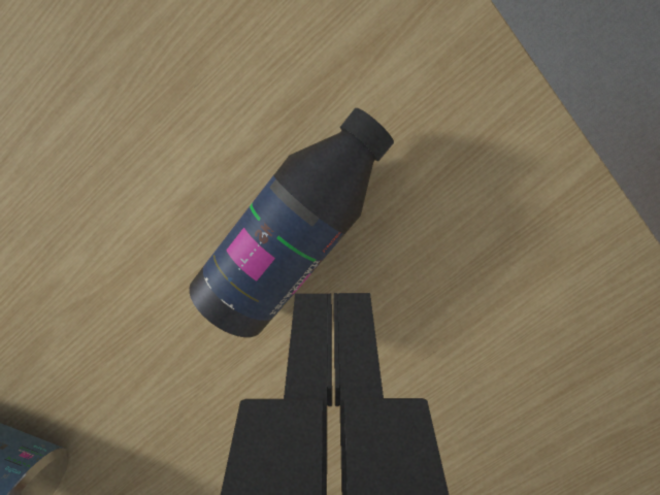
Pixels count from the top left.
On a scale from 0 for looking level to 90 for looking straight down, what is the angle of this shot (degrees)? 79 degrees
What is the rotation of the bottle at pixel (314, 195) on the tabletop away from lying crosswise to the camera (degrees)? 50 degrees
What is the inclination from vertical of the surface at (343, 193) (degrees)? 53 degrees
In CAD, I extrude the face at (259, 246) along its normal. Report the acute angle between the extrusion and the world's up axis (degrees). 11 degrees
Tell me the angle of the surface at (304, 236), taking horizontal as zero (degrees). 21 degrees
